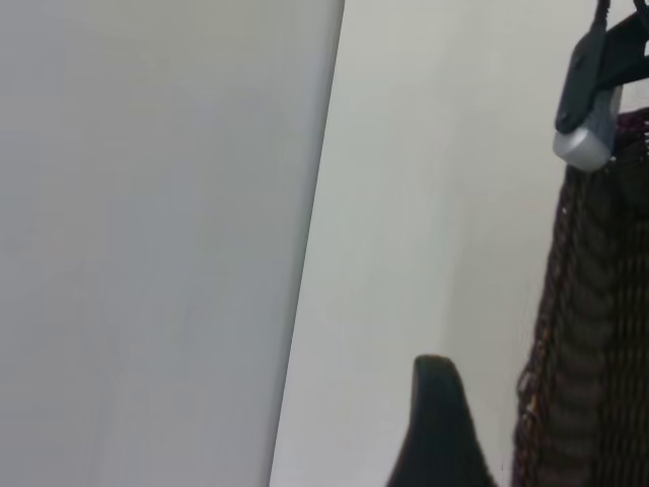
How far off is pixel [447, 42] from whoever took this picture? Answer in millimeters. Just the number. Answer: 608
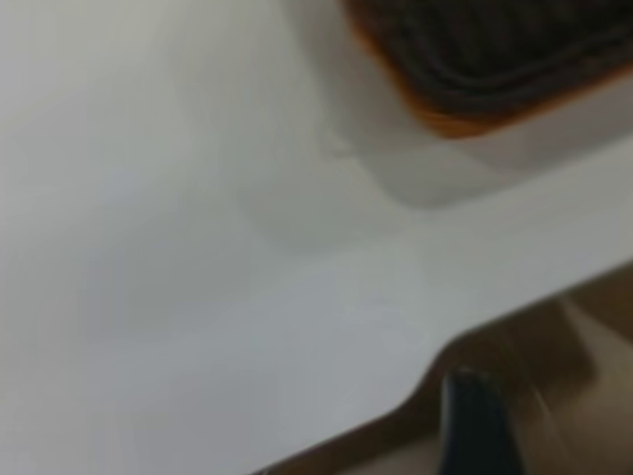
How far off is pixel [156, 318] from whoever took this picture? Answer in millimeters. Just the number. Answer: 471
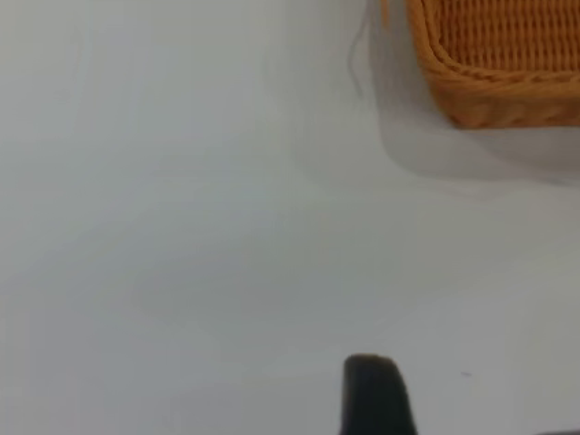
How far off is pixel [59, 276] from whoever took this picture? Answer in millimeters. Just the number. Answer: 511
